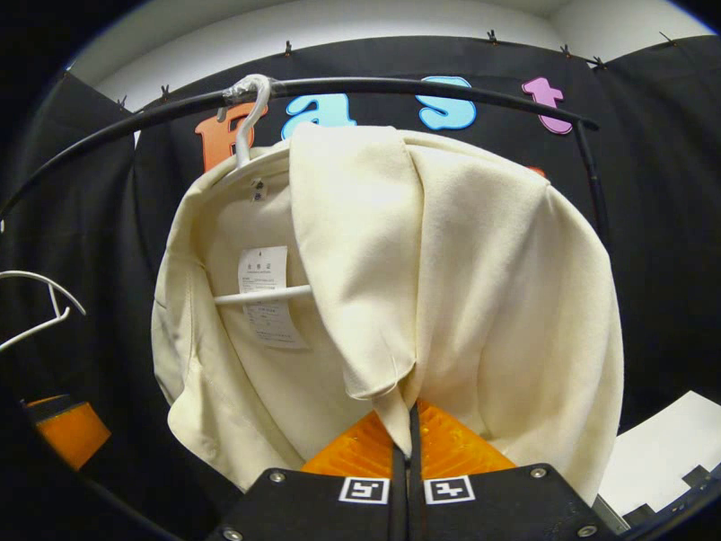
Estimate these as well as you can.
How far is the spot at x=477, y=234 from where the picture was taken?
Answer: Around 0.124 m.
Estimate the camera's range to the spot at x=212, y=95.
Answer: Looks like 0.175 m.
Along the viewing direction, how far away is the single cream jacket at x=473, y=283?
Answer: Its depth is about 0.126 m.
